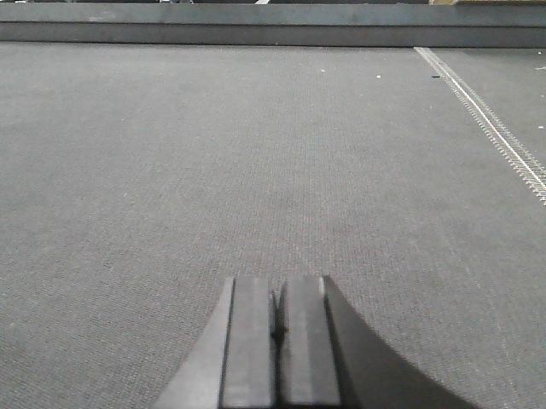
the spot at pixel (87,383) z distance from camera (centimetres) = 22
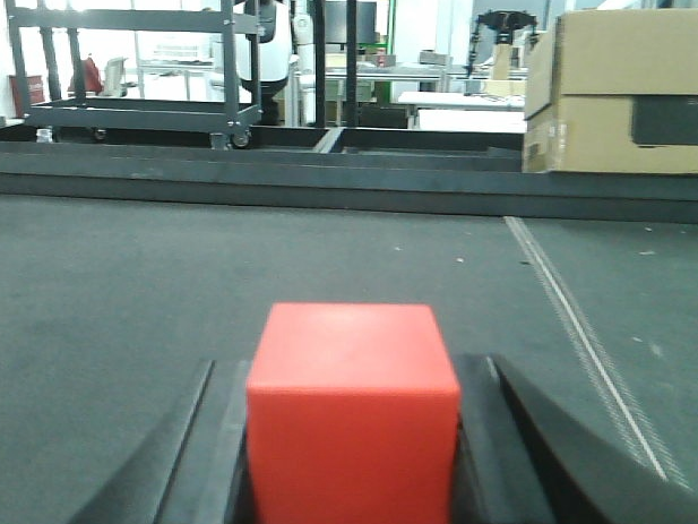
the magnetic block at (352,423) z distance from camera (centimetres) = 9
